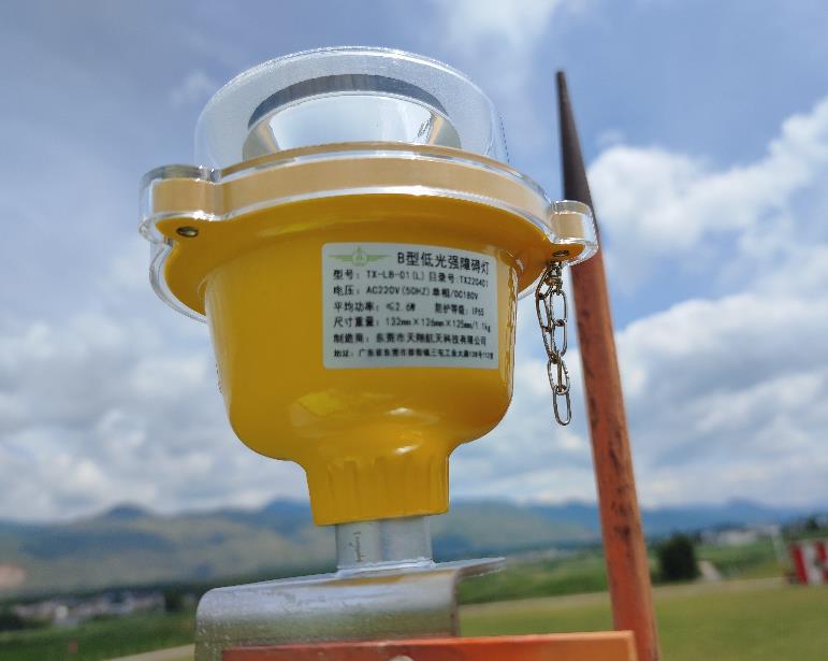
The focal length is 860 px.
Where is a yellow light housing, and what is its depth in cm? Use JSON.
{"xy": [357, 268], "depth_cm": 22.8}
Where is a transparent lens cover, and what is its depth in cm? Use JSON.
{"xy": [346, 105], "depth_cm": 25.1}
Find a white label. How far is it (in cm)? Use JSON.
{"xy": [408, 305], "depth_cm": 22.9}
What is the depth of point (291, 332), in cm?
22.8
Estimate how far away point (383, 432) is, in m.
0.231
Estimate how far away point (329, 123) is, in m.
0.247
